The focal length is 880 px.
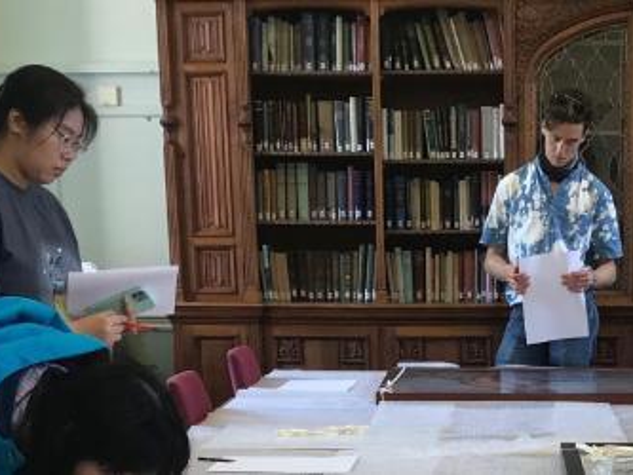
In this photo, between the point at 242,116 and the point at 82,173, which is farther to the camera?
the point at 82,173

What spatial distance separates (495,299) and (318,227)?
865 mm

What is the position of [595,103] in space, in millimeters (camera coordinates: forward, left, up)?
(3350, -1100, 533)

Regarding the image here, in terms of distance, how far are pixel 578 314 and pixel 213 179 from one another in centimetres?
165

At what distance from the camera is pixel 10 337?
122cm

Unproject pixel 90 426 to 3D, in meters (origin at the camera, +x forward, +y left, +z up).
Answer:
(1.15, 0.26, -0.23)

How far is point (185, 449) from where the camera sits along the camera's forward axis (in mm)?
1201

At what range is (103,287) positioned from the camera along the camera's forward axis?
2071mm

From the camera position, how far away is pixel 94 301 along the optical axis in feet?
6.78

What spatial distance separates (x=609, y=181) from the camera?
338 cm

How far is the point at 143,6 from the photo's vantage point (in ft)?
13.6

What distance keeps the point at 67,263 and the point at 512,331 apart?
1387mm

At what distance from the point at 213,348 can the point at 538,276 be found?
63.1 inches

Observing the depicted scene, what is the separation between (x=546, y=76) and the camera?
336 cm

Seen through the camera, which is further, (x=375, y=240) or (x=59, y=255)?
(x=375, y=240)

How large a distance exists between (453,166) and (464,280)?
19.0 inches

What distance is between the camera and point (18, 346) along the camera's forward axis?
3.96ft

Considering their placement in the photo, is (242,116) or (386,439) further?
(242,116)

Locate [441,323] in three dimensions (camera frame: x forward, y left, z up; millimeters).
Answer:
(3596, -519, -355)

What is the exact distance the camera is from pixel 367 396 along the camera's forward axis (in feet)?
7.45

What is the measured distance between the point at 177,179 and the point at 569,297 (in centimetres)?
172

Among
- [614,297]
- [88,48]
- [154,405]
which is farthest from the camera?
[88,48]

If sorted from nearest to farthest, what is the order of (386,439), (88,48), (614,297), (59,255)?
(386,439)
(59,255)
(614,297)
(88,48)
